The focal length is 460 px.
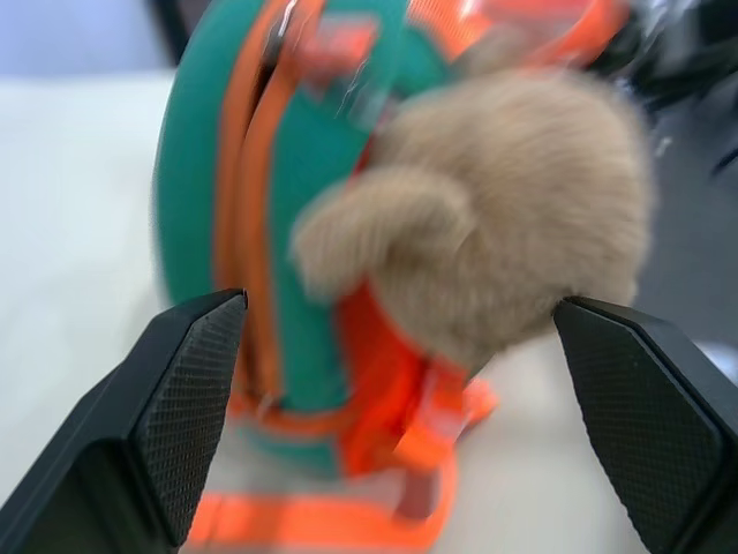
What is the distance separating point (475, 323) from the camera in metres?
0.107

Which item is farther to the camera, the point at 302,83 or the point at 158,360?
the point at 302,83

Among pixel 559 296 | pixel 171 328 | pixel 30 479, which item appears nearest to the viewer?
pixel 30 479

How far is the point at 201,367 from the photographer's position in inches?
2.96

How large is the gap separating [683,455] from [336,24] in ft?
0.383

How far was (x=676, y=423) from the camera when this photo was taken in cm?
6.4

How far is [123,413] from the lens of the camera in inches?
2.37

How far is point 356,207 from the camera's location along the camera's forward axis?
9.6cm

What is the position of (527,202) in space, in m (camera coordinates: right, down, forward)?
(0.035, -0.017, 0.101)

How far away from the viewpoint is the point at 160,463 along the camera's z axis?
0.063 metres

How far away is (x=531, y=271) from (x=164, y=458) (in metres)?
0.081

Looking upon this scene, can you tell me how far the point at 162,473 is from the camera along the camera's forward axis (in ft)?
0.205

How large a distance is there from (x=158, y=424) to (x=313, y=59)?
3.65 inches

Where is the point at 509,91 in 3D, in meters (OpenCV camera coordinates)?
(0.032, -0.043, 0.104)

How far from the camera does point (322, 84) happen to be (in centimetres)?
11.5

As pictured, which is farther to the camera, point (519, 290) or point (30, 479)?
point (519, 290)

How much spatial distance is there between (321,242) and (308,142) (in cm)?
3.5

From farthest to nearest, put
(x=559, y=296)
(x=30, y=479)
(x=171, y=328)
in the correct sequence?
(x=559, y=296) → (x=171, y=328) → (x=30, y=479)

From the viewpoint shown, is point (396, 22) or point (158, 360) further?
point (396, 22)

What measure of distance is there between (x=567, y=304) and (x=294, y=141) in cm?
7.8

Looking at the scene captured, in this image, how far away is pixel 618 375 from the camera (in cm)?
7.8

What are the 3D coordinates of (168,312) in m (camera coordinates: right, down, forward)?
(-0.036, 0.006, 0.080)
